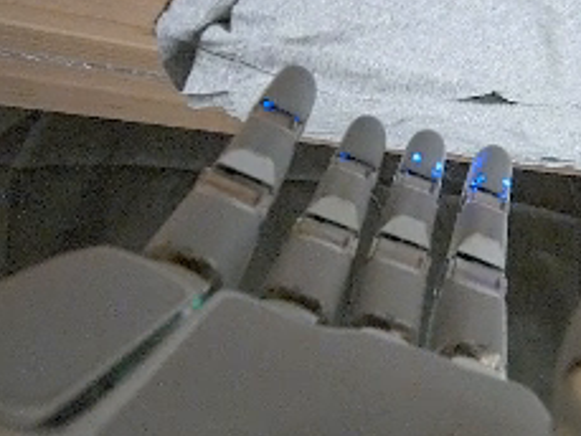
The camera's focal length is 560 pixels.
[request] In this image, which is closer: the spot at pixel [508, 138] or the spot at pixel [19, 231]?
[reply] Between the spot at pixel [19, 231] and the spot at pixel [508, 138], the nearer to the camera turns out to be the spot at pixel [508, 138].
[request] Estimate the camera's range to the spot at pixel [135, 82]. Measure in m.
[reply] The range from the camera to the spot at pixel [135, 82] is 0.518 meters.
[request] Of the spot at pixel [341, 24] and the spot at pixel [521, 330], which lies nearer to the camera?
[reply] Looking at the spot at pixel [341, 24] and the spot at pixel [521, 330], what sits nearer the lens is the spot at pixel [341, 24].
